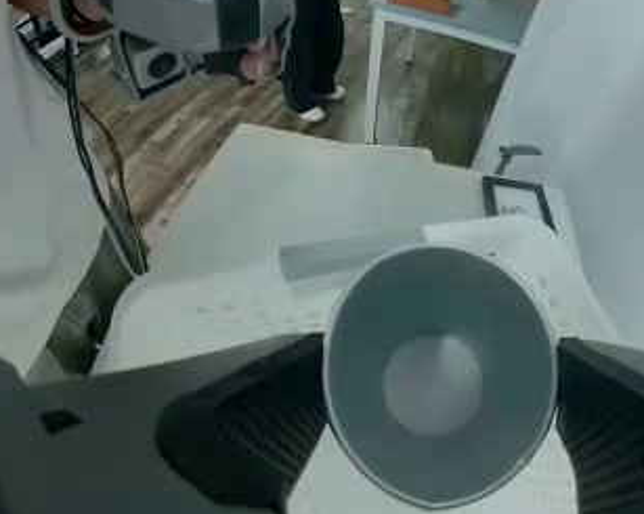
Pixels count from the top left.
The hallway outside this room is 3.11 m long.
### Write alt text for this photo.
A robot gripper holds a grey cup above a white perforated surface in a room with a wood-look floor.

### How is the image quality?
Slightly blurry, with muted colours.

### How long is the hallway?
The hallway is 3.11 m long.

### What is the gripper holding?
The gripper is holding a grey, round, cup-like container.

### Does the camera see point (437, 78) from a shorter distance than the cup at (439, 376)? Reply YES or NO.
NO

